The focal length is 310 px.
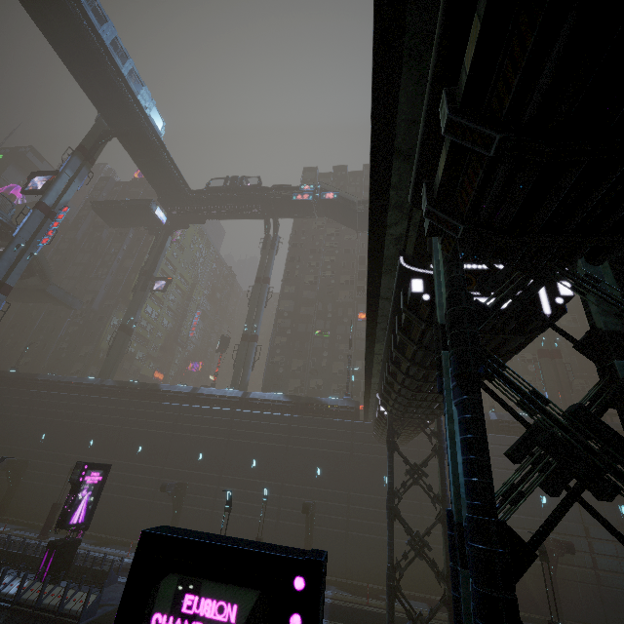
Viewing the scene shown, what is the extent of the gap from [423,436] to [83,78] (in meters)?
50.1

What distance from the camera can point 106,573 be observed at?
58.4 ft

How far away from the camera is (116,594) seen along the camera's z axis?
667 inches

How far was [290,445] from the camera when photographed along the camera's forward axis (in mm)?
29812

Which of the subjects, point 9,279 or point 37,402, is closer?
point 9,279

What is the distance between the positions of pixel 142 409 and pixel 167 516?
1072 centimetres

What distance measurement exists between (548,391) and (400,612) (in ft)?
84.6

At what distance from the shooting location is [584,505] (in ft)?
14.3

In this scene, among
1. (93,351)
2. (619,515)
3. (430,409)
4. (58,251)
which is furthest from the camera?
(58,251)

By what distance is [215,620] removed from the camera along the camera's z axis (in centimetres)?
345

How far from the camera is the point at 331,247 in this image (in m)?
53.1

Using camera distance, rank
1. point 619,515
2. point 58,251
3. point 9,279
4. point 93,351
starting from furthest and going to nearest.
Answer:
point 58,251 → point 93,351 → point 9,279 → point 619,515

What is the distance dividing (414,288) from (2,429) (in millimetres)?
48101

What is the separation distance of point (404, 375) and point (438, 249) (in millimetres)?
5491

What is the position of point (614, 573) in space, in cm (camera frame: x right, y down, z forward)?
(2185, 1889, 2252)

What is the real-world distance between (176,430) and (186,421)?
122 cm

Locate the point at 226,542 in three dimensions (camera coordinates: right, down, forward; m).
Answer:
(-1.04, 2.80, 3.79)

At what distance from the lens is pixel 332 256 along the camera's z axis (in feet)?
171

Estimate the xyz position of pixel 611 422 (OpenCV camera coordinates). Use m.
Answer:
(26.74, 9.87, 27.83)

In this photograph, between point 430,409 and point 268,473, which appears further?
point 268,473

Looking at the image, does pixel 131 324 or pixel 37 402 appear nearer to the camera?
pixel 37 402

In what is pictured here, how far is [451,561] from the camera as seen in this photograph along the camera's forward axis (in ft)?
14.0

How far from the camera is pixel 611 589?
2225cm
